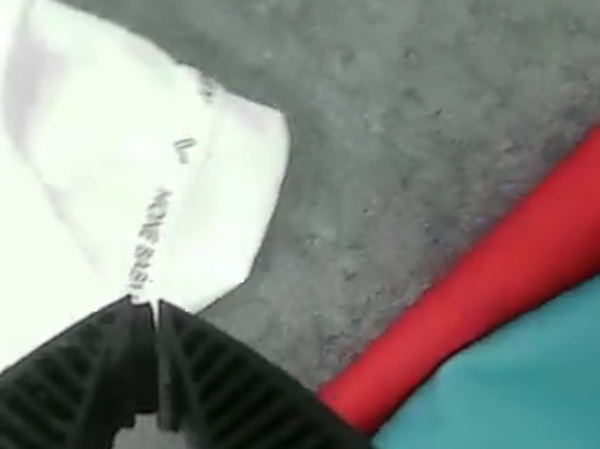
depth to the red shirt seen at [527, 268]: 20 cm
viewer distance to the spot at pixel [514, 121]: 20 cm
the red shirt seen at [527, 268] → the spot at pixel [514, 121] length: 3 cm
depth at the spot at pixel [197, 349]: 12 cm
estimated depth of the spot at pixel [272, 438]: 10 cm
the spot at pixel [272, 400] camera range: 11 cm
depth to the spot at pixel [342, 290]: 21 cm
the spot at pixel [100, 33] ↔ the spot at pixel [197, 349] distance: 9 cm
